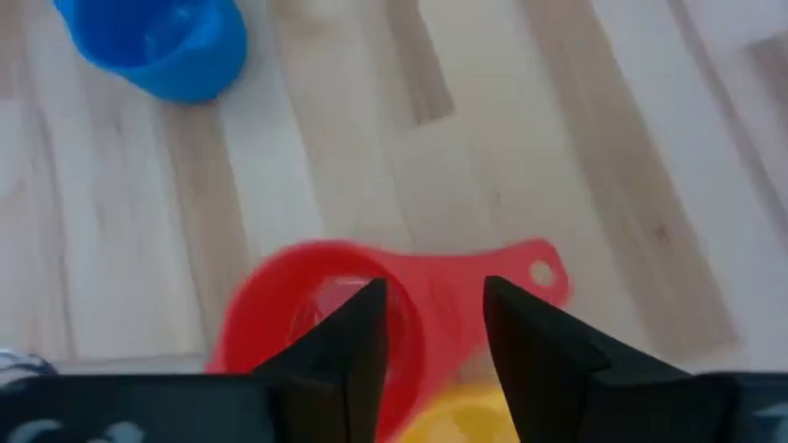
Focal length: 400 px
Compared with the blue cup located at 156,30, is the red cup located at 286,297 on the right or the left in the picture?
Right.
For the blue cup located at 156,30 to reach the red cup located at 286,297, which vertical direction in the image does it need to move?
Down.
